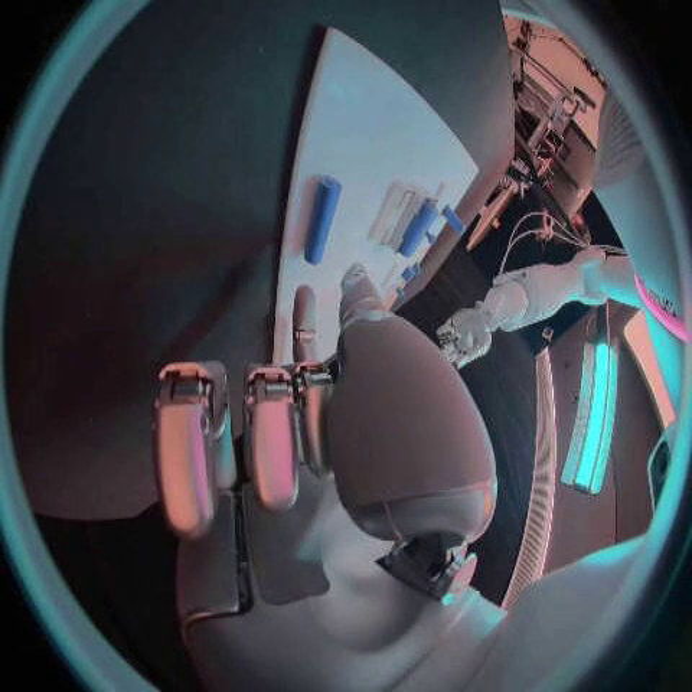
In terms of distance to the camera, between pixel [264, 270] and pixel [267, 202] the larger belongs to pixel [264, 270].
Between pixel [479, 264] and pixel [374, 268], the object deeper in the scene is pixel [479, 264].
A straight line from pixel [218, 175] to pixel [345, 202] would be 9.5 centimeters long.
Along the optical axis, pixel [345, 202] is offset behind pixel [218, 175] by 7.0 centimeters.
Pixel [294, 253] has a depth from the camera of 13.7 centimeters.
